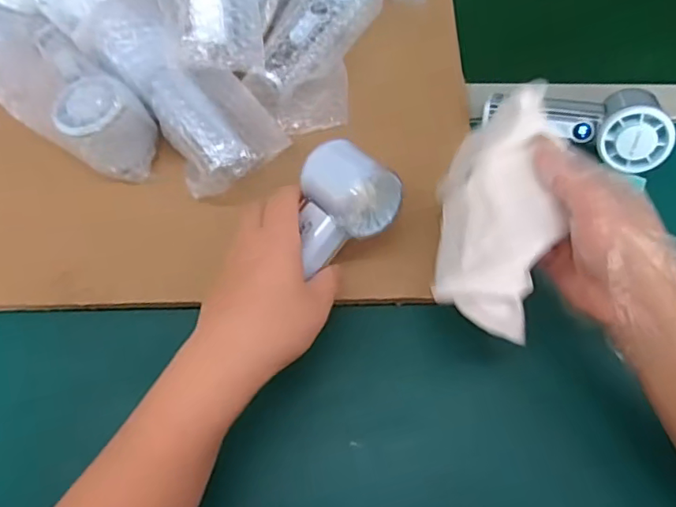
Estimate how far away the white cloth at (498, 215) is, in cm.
35.8
